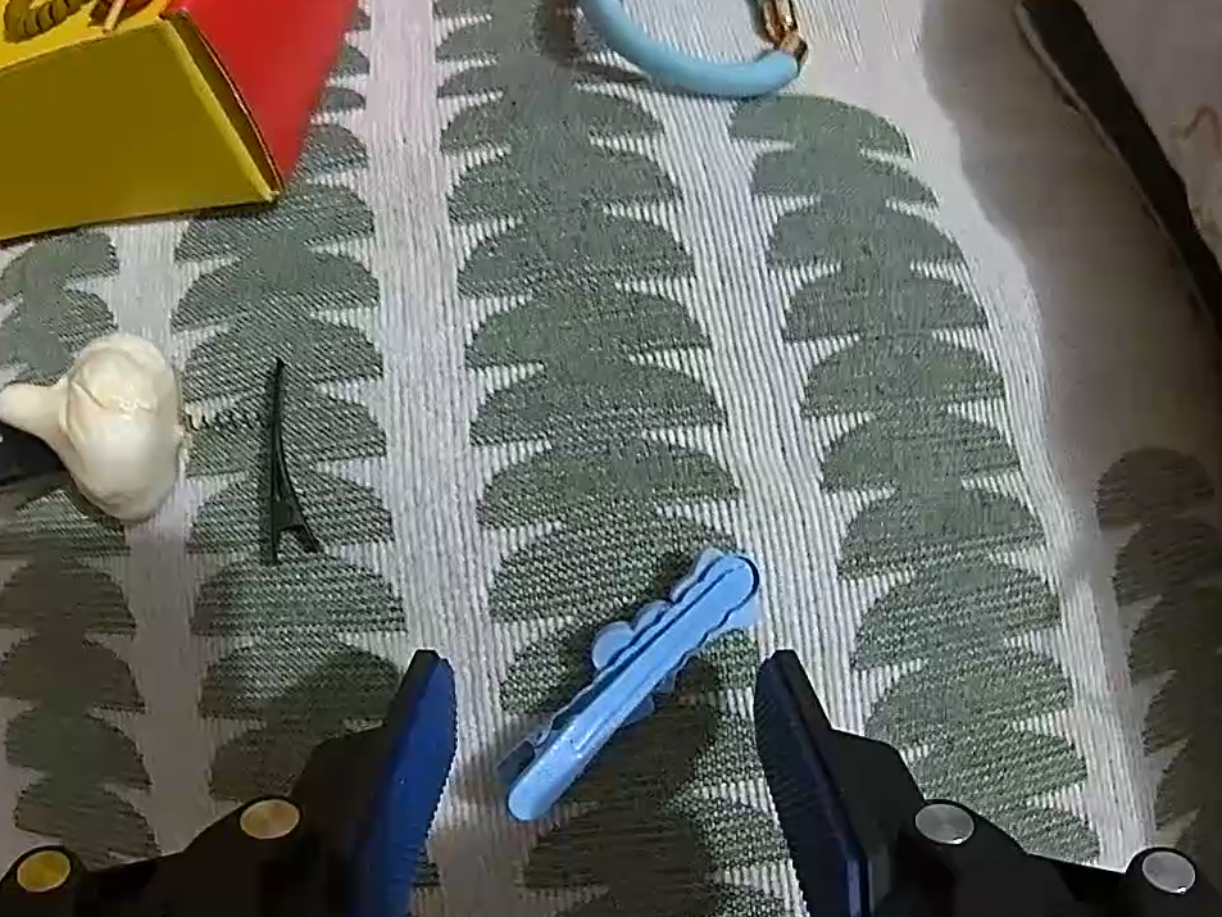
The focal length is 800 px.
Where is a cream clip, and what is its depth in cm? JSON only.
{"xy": [108, 421], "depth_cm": 12.2}
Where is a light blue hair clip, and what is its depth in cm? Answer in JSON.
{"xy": [634, 684], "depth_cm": 12.7}
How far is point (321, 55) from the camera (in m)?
0.16
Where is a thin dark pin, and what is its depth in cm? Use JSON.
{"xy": [281, 472], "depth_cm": 14.7}
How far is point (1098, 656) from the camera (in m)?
0.14
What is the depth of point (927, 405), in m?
0.15
